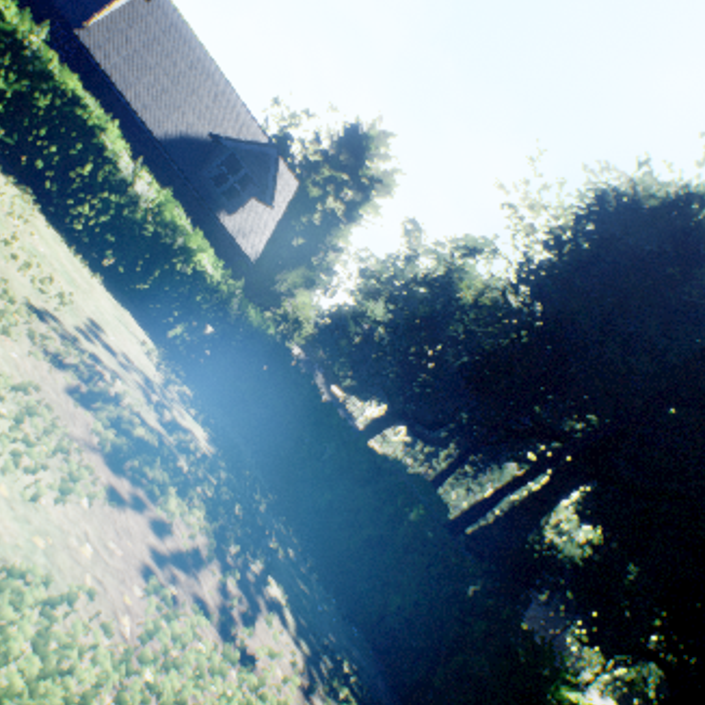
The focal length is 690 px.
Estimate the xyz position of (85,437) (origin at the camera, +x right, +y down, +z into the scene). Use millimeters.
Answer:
(-2727, 860, 6776)

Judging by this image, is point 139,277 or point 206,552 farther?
point 139,277

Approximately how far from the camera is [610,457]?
46.9m

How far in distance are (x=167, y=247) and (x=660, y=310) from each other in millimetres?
32179

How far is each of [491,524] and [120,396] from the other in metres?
41.6

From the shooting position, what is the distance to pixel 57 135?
47.4 feet

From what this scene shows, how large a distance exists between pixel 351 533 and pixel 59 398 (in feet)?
30.3

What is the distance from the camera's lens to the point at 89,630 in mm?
4091

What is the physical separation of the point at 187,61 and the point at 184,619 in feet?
86.3

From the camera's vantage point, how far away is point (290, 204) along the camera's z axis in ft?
205

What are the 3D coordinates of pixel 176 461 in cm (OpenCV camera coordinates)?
(-226, 137, 864)

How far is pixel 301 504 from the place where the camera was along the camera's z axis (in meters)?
17.0

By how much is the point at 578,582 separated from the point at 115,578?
176 ft

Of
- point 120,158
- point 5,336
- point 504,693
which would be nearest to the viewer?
point 5,336

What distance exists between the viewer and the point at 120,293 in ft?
51.4

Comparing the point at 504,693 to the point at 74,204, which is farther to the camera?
the point at 74,204

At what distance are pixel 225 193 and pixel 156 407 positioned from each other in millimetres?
25521

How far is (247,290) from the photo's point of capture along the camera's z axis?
63342mm

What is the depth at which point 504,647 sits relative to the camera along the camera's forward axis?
11.8m

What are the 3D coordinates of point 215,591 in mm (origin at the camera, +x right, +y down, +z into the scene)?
(-1431, 2407, 7081)

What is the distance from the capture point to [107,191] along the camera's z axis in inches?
599

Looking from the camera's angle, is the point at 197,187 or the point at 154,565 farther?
the point at 197,187

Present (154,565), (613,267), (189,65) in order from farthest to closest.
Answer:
1. (613,267)
2. (189,65)
3. (154,565)
